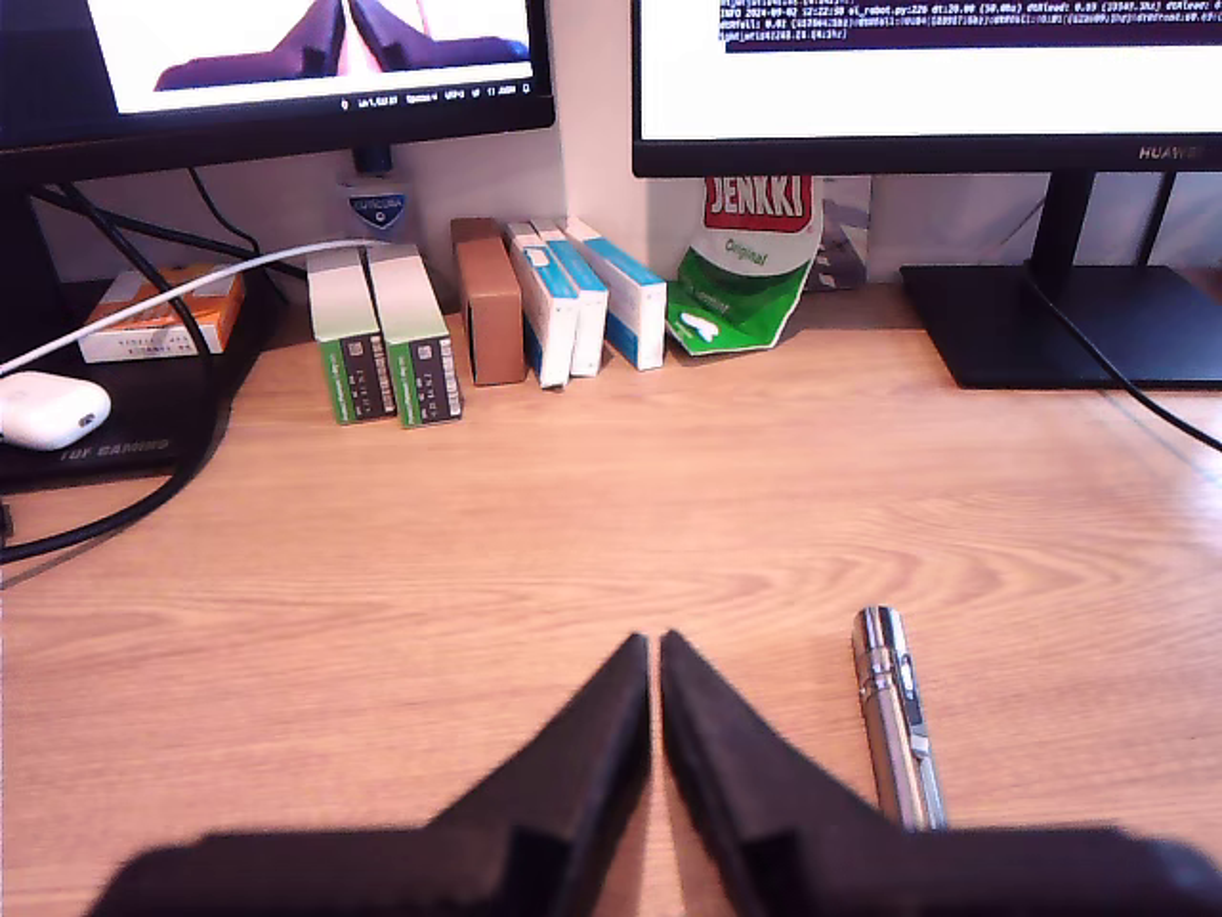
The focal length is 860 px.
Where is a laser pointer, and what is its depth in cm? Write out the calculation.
Pixel: (894, 719)
Endpoints: (866, 724), (922, 714)
Size in pixels = √((922 - 866)² + (724 - 714)²) = 57 px
Physical size ≈ 1.8 cm
Distance from the camera = focal length × physical size / size in pixels = 860 × 1.8 / 57 = 27.2 cm
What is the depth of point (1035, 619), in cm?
32.0
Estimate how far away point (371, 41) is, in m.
0.441
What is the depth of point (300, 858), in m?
0.056
